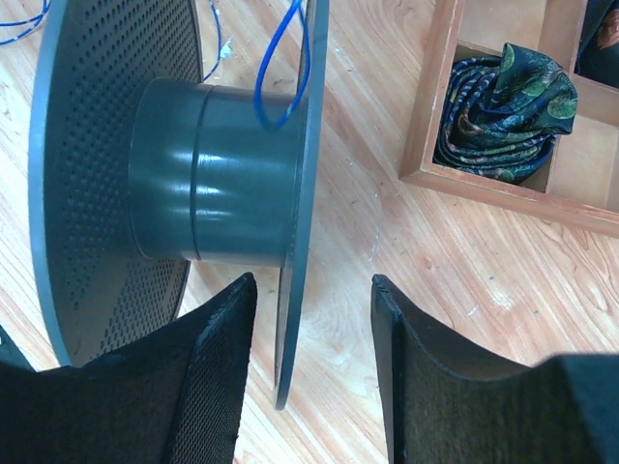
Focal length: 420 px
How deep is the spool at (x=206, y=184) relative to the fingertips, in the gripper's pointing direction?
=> Around 3.4 centimeters to go.
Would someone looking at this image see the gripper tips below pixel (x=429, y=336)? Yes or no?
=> No.
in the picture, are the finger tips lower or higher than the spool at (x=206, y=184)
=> The finger tips are lower in the picture.
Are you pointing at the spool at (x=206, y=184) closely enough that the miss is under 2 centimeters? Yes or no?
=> No
